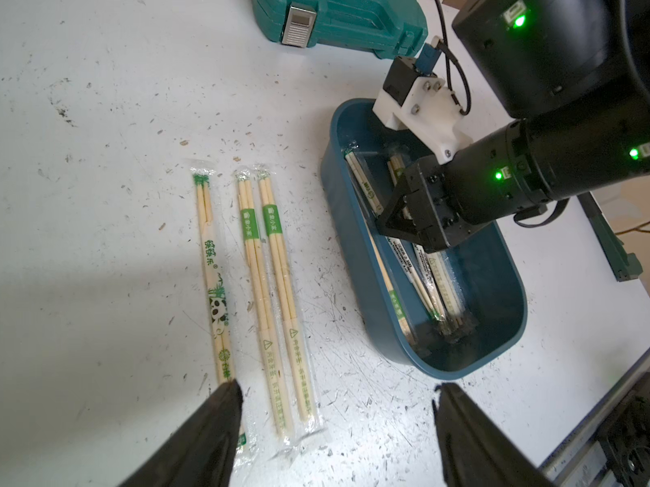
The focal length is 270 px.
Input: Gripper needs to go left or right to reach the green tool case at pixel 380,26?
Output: To grasp the green tool case at pixel 380,26, the jaws have to slide right.
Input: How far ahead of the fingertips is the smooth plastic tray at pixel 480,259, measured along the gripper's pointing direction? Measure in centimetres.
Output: The fingertips would come level with the smooth plastic tray at pixel 480,259 after a forward move of 19.5 cm.
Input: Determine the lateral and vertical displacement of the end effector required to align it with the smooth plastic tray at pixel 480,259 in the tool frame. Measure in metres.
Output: The in-plane displacement from the gripper axis to the smooth plastic tray at pixel 480,259 amounts to 0.154 m to the right and 0.063 m down.
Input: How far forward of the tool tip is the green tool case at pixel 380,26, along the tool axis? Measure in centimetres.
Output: The approach-axis offset between the TCP and the green tool case at pixel 380,26 is 40.6 cm.
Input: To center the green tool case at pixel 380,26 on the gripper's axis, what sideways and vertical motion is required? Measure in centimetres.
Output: Aligning the claw with the green tool case at pixel 380,26 in the gripper's frame takes 5.6 cm to the right and 16.9 cm up.
